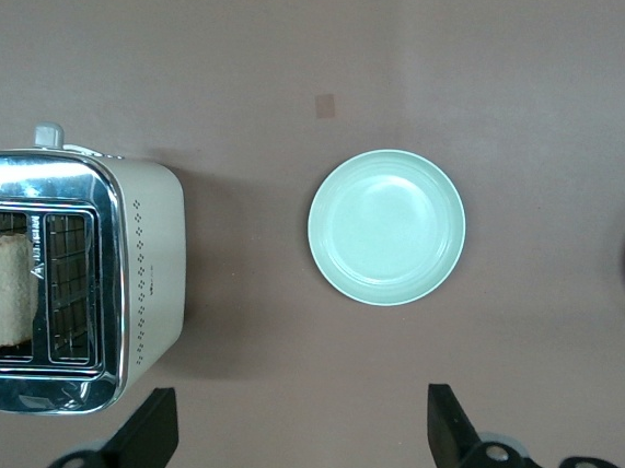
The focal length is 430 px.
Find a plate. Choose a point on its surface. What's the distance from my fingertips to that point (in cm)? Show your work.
Where the fingertips would meet: pixel (305, 395), depth ≈ 16.4 cm
Plate: pixel (388, 211), depth ≈ 54.9 cm
Forward = object depth - fingertip depth = 54.9 - 16.4 = 38.5 cm
Right of the fingertips ≈ 8.3 cm
Down from the fingertips ≈ -9.3 cm
Distance = √(forward² + right² + down²) = √(38.5² + 8.3² + (-9.3)²) = 40.5 cm
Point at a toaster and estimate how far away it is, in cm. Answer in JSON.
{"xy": [101, 217], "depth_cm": 37.4}
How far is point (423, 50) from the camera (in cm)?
53.3
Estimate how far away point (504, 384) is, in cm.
58.5
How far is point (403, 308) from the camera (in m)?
0.572
